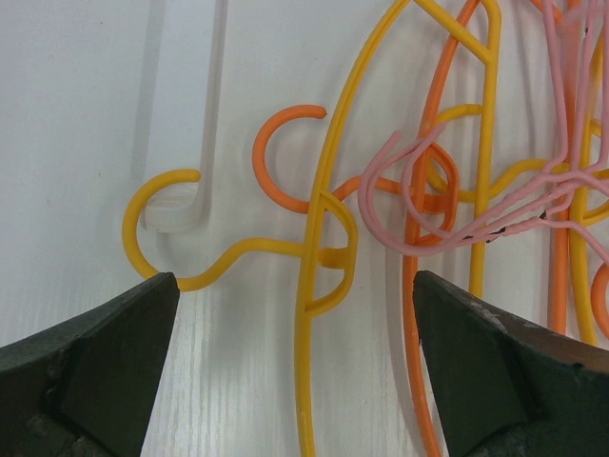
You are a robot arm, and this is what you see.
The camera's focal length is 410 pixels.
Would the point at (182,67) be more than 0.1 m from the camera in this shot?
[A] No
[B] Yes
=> B
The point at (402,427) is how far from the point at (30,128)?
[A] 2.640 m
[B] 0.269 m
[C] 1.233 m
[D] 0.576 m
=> B
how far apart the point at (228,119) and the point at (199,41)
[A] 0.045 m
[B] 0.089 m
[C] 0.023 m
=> A
